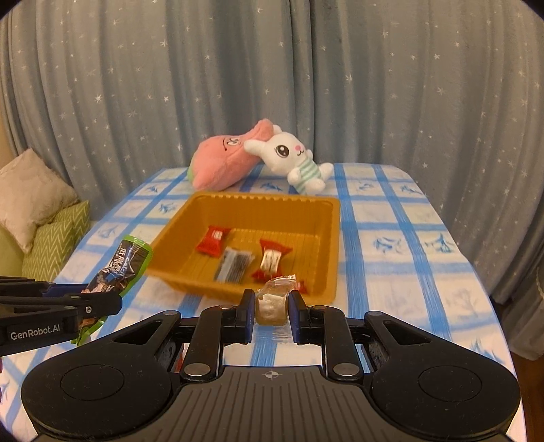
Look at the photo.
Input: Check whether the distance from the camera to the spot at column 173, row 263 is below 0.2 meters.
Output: No
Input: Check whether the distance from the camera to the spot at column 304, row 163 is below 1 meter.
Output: Yes
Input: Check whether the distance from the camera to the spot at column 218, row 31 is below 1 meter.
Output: Yes
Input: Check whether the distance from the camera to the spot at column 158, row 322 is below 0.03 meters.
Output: No
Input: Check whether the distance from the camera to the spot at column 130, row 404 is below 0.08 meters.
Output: Yes
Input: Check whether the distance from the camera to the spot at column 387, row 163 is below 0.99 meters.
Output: Yes
